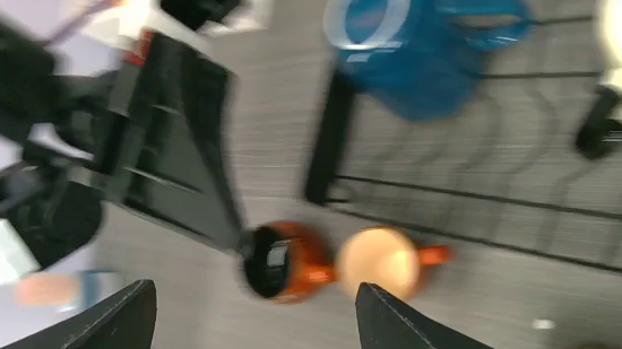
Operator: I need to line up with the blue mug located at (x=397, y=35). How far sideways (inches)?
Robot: 3.2 to the right
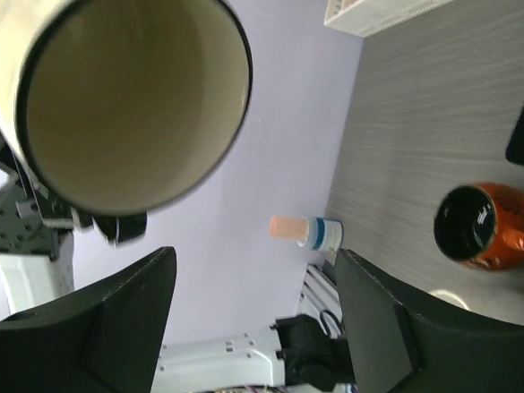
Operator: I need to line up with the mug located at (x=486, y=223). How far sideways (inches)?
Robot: 8.8 to the right
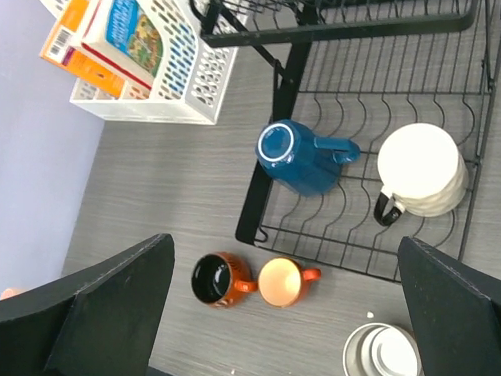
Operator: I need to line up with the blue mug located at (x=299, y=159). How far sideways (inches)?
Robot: 0.5 to the right
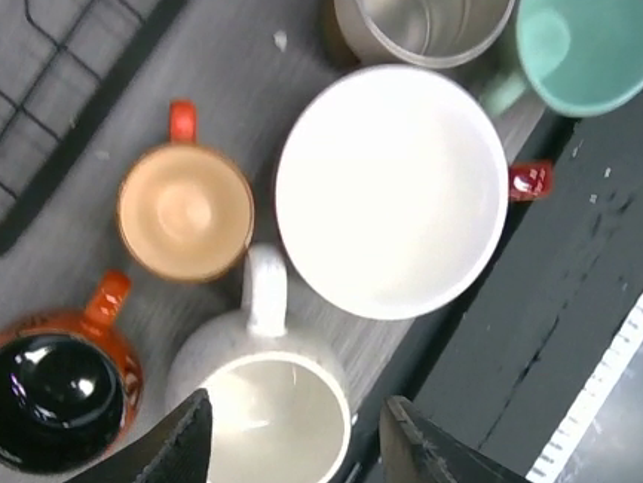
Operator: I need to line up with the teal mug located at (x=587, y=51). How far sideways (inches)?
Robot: 6.5 to the right
